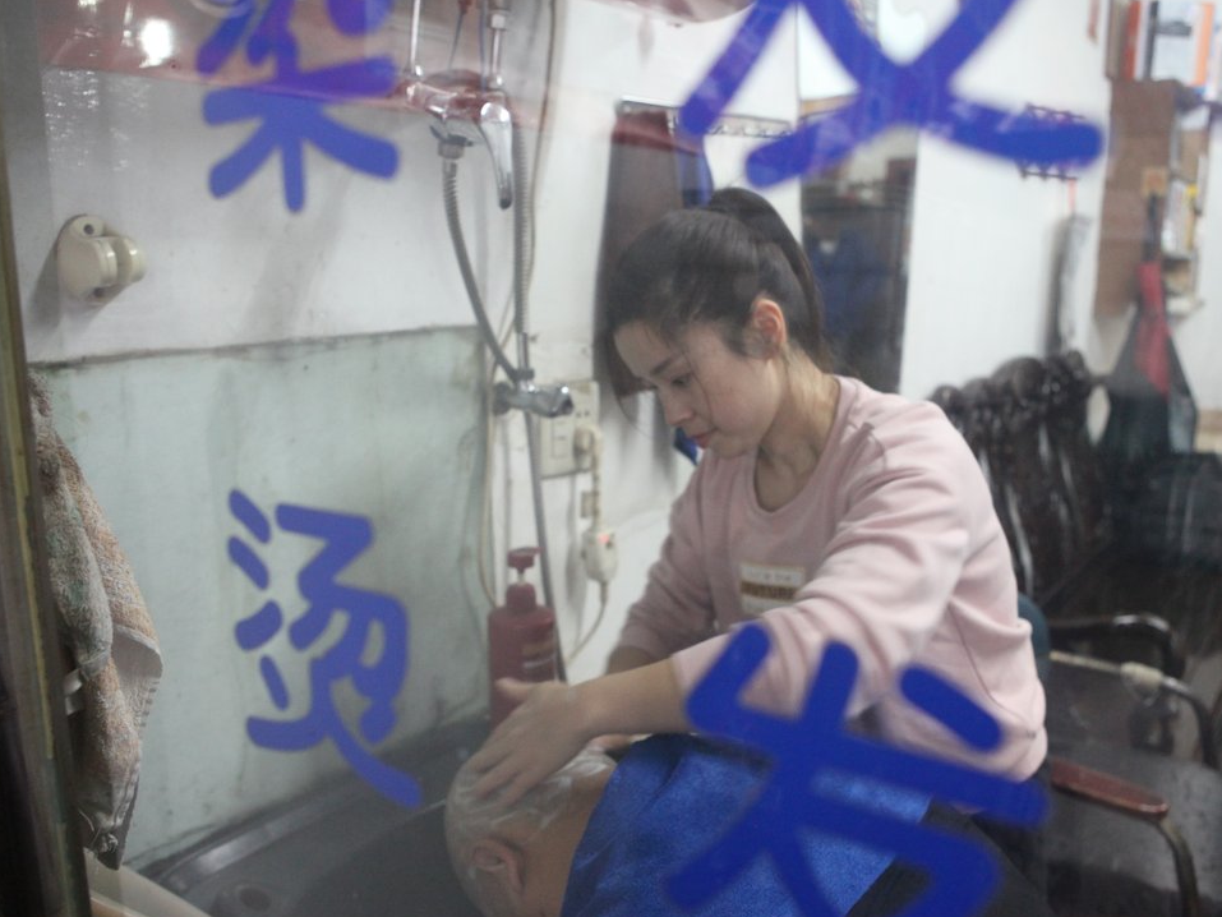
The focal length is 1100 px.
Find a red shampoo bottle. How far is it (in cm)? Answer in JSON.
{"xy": [520, 636], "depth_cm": 160.6}
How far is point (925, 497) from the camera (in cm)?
114.9
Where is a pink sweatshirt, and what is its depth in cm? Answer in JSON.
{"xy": [854, 579], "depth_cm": 109.9}
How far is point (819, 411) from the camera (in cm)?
116.9
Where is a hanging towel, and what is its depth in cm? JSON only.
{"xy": [93, 639], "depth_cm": 118.5}
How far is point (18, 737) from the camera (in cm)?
108.1
